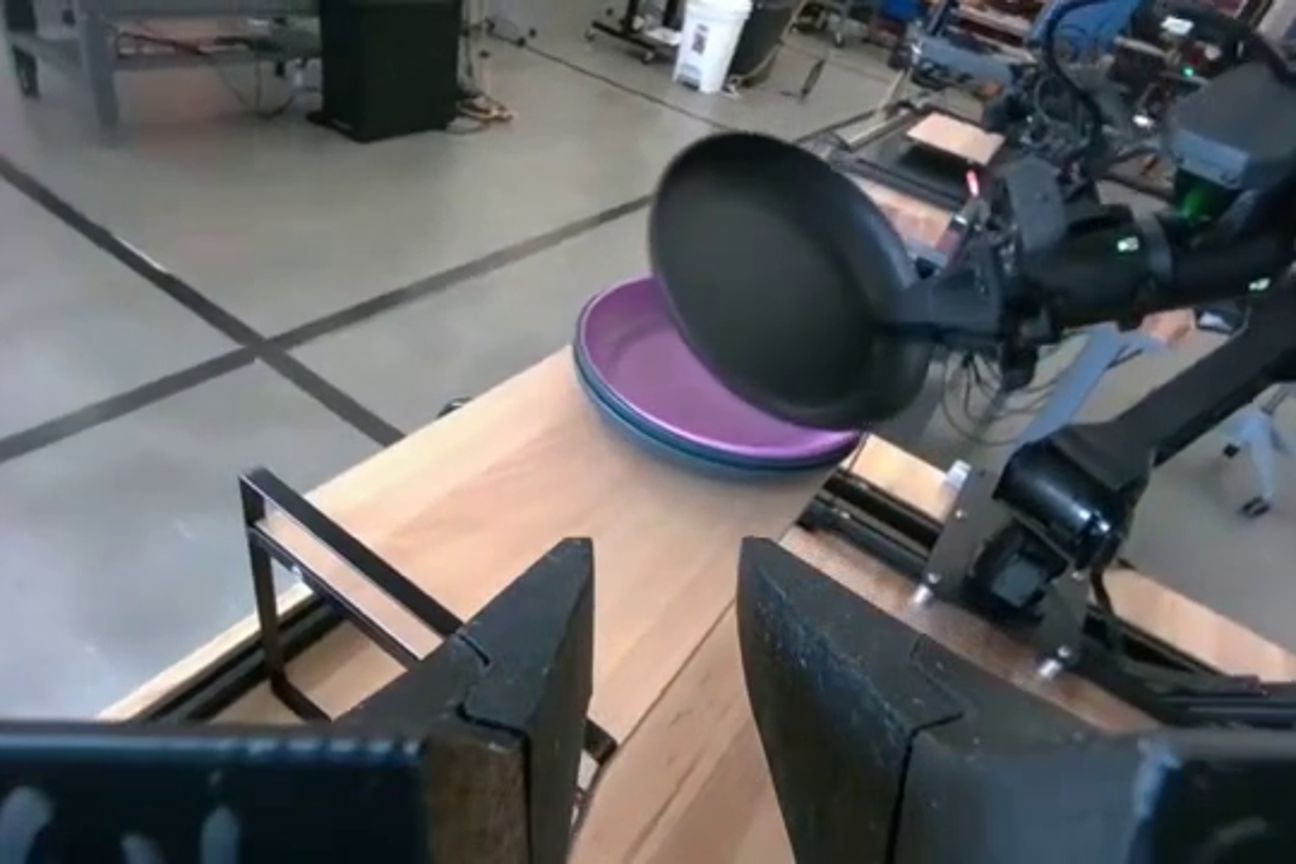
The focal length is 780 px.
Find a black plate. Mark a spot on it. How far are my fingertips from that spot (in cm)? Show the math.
Where the fingertips would meet: pixel (677, 574), depth ≈ 11.0 cm
Black plate: pixel (783, 267), depth ≈ 49.0 cm
Forward = object depth - fingertip depth = 49.0 - 11.0 = 38.0 cm
Right of the fingertips ≈ 10.2 cm
Down from the fingertips ≈ -12.7 cm
Distance = √(forward² + right² + down²) = √(38.0² + 10.2² + (-12.7)²) = 41.3 cm
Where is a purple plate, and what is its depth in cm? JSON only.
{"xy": [630, 344], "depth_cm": 52.8}
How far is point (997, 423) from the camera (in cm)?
256.5
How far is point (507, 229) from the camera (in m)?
3.164
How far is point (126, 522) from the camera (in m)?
1.604
